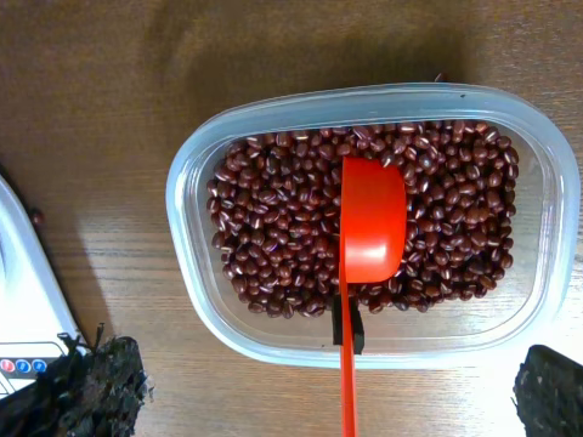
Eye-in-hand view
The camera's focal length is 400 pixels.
hey, in this photo is the red-orange plastic scoop located at (372,234) on the left or right side of the scale located at (11,316)?
right
Moving the red-orange plastic scoop located at (372,234) toward the scale located at (11,316): up or down, as seen in the picture?
down
Can you tell whether the scale located at (11,316) is farther from the camera or closer to it than the red-orange plastic scoop located at (372,234)?
farther
